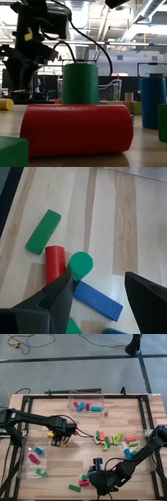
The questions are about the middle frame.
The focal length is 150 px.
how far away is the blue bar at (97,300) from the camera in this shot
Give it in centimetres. 21.7 centimetres, roughly.
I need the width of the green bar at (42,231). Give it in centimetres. Somewhere near 2.6 centimetres.
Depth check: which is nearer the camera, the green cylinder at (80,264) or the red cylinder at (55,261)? The green cylinder is in front.
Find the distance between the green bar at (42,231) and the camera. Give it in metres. I'd estimate 0.237 metres.
